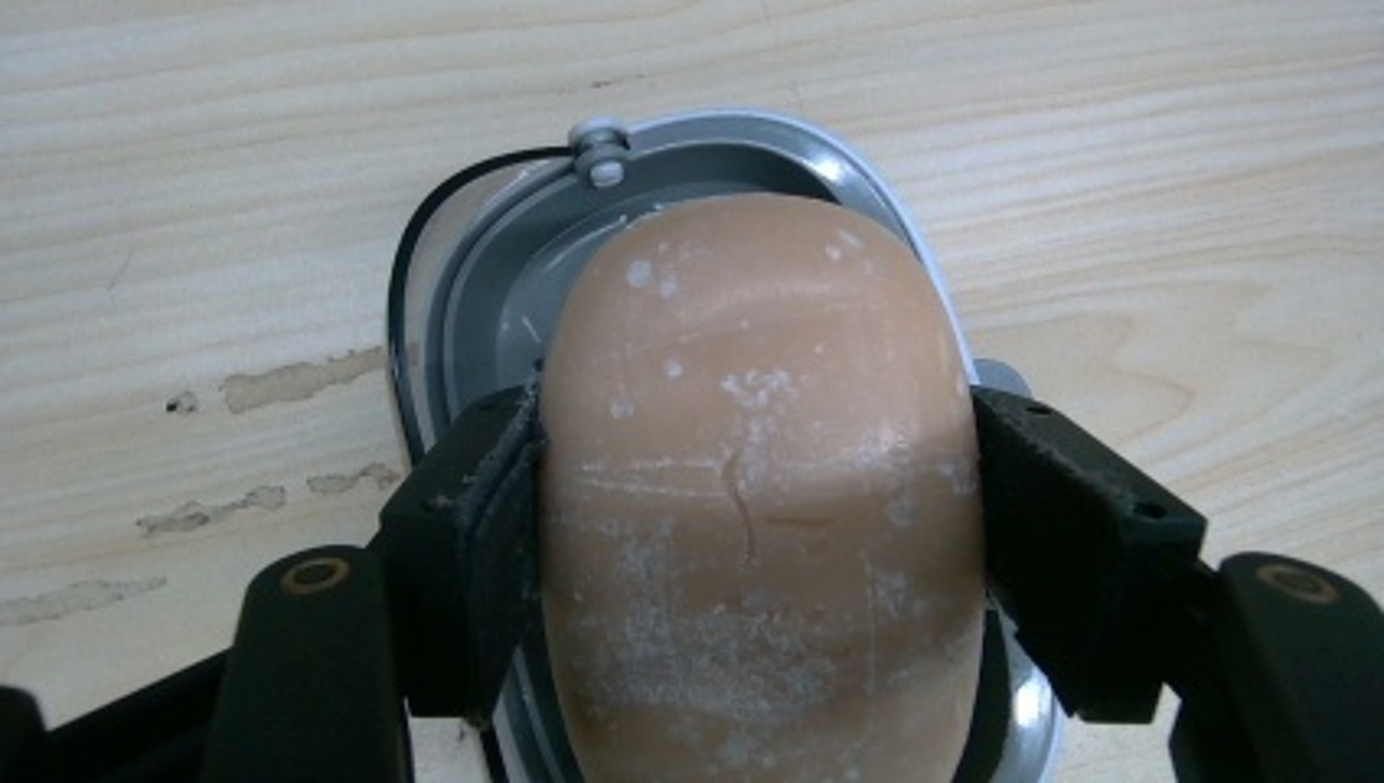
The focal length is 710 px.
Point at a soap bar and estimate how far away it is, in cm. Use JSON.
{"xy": [762, 546], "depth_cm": 7.8}
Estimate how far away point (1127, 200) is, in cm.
18.0
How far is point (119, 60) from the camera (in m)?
0.159
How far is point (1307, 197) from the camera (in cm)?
18.6
